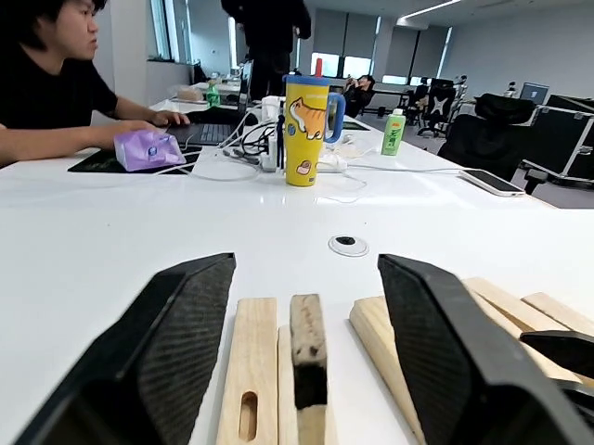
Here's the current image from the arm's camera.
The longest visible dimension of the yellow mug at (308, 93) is 20.4 centimetres.
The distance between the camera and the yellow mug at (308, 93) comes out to 52.7 centimetres.
